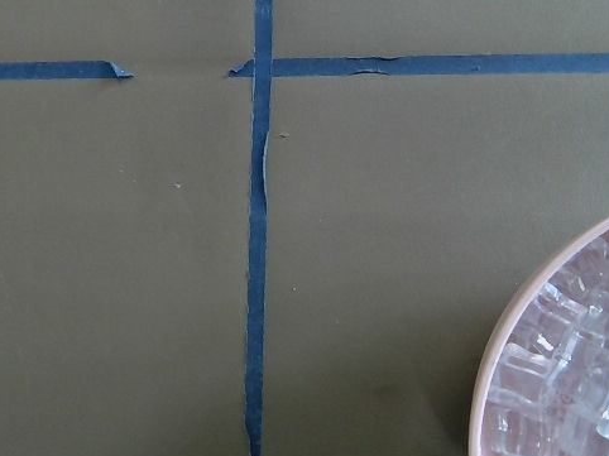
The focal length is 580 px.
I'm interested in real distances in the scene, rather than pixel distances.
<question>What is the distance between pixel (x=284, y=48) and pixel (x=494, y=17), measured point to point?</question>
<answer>11.3 cm</answer>
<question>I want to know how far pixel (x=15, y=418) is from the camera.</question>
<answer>It's 33.2 cm away.</answer>
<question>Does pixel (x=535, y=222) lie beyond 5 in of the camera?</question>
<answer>yes</answer>
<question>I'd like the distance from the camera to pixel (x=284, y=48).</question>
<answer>Close to 31.8 cm.</answer>
